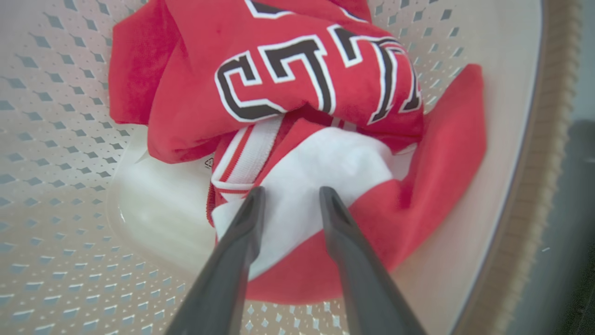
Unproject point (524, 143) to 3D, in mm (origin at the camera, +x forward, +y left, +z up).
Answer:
(79, -83, 7)

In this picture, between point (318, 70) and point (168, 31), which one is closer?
point (318, 70)

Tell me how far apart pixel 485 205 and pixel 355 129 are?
0.217ft

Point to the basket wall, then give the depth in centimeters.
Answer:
(56, 140), 12.7 centimeters

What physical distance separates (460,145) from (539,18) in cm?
6.4

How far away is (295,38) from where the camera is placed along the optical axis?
0.099m

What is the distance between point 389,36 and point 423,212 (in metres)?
0.089

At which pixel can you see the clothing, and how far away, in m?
[279,70], 0.098 m

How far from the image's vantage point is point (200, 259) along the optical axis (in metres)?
0.183

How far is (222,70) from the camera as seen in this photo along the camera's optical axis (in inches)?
4.25

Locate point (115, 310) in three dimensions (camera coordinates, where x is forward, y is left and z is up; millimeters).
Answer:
(119, 99, -82)

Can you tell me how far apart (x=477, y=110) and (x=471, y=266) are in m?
0.063

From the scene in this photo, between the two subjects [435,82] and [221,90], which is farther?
[435,82]

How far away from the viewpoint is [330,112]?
0.108 meters

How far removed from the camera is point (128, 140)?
177 mm

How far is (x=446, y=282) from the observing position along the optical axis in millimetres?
82

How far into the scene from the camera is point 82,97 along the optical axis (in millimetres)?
134

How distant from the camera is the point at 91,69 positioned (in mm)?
131
